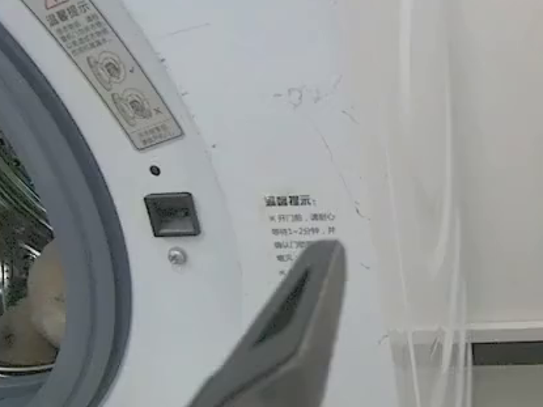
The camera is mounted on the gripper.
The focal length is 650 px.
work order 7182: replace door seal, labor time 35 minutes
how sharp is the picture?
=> it's fairly soft and grainy, with the small printed text hard to read.
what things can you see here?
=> a white front-loading washer with its door opening, a grey rubber seal, a latch slot, a screw, printed labels, a clear plastic sheet and part of a grey gripper.
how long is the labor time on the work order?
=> the labor time is 35 minutes.
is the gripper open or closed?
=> can't tell for sure, since only one grey finger-like part is clearly in view.
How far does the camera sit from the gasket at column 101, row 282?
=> Somewhere near 362 mm.
